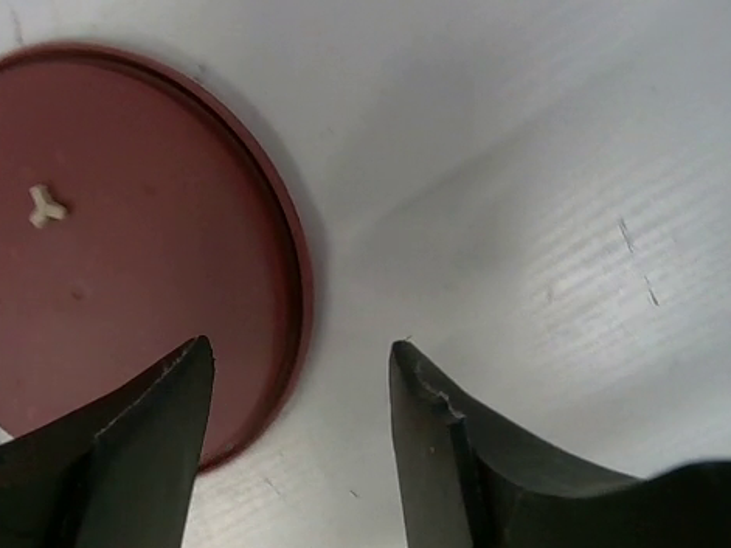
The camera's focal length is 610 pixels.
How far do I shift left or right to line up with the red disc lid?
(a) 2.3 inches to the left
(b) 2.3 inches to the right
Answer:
(a)
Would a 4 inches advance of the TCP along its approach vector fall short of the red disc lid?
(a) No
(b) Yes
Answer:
(a)
